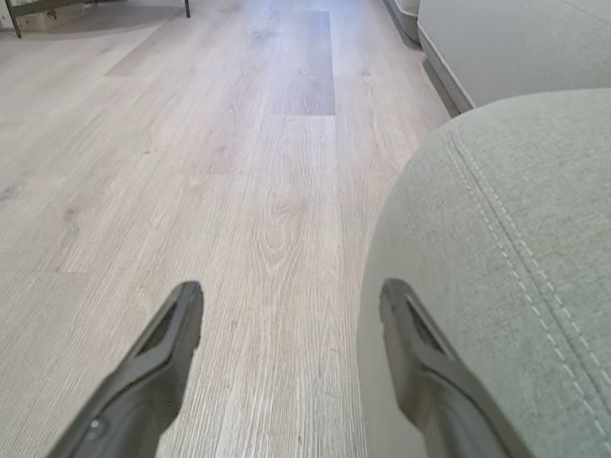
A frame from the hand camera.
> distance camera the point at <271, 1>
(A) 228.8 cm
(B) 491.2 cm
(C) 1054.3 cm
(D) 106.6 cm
A
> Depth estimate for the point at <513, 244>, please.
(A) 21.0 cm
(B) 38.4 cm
A
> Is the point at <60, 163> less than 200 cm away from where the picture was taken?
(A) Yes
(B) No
A
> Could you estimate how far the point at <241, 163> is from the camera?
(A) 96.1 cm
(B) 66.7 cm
A
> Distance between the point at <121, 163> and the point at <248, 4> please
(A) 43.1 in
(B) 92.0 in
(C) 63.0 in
C
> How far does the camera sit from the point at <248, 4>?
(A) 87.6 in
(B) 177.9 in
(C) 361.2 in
A
